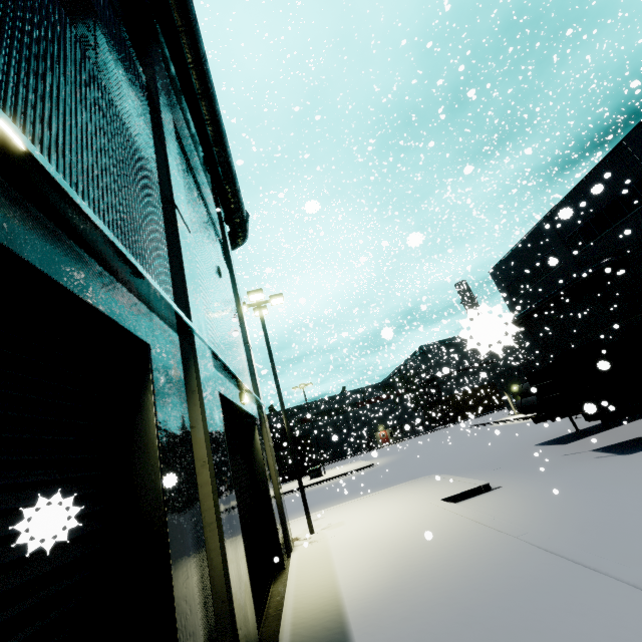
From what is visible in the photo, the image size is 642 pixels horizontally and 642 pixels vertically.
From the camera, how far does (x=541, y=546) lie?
5992 mm

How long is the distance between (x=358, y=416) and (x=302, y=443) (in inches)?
615

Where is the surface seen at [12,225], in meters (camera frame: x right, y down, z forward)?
(-1.90, -0.59, 1.98)

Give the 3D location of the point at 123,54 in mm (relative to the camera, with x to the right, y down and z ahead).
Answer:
(-3430, -4635, 5586)

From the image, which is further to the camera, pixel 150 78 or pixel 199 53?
pixel 199 53

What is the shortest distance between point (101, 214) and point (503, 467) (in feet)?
56.2

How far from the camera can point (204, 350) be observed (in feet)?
17.0

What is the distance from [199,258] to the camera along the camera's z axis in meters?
7.93

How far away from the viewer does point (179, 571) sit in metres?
3.00

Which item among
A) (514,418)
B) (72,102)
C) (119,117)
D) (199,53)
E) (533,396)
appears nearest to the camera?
(72,102)

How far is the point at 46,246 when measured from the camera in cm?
225

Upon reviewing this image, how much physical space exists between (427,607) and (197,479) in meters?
4.38

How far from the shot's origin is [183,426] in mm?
4020

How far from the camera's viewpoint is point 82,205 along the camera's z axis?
2.36 m

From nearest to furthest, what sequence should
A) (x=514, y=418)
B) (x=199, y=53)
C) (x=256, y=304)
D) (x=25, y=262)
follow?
(x=25, y=262), (x=199, y=53), (x=256, y=304), (x=514, y=418)

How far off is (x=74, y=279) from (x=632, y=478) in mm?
12914

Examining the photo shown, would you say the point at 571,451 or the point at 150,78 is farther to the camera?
the point at 571,451

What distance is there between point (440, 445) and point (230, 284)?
27074 mm

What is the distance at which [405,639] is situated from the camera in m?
4.59

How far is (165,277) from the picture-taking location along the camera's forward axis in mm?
4793

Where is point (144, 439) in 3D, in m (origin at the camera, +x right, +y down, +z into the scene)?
(-1.77, 1.20, 3.23)

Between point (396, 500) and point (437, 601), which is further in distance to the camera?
point (396, 500)

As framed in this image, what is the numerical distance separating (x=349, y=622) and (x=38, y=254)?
22.6ft
